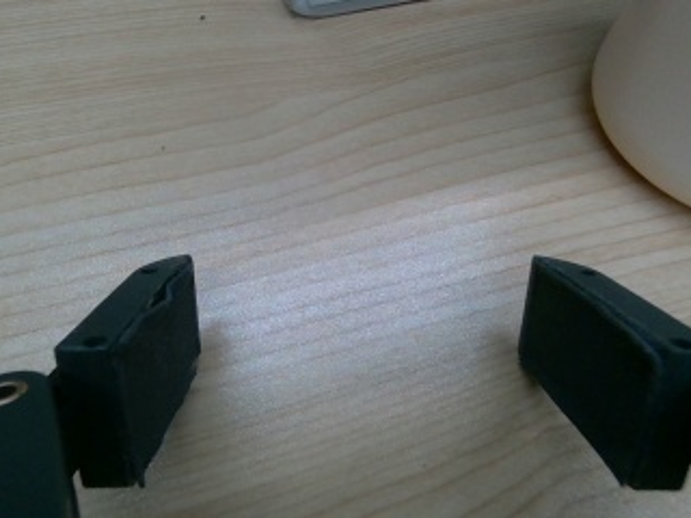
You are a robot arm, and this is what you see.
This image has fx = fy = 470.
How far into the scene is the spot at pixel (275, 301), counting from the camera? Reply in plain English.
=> The distance from the camera to the spot at pixel (275, 301) is 10.9 cm.
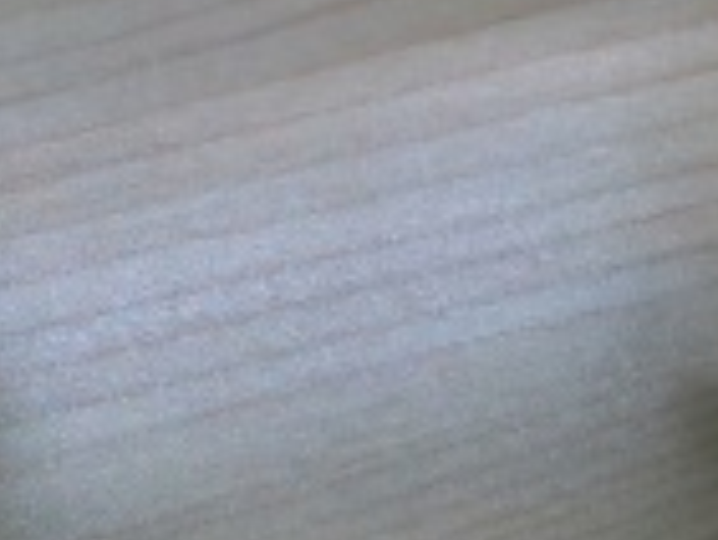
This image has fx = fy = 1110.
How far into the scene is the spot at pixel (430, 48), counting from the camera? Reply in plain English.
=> The distance from the camera to the spot at pixel (430, 48) is 12.4 cm.
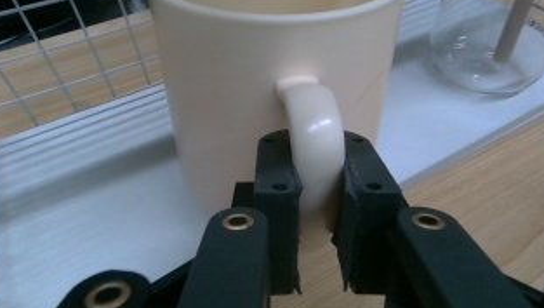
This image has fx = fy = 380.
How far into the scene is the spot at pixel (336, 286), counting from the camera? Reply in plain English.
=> The distance from the camera to the spot at pixel (336, 286) is 17.9 cm.
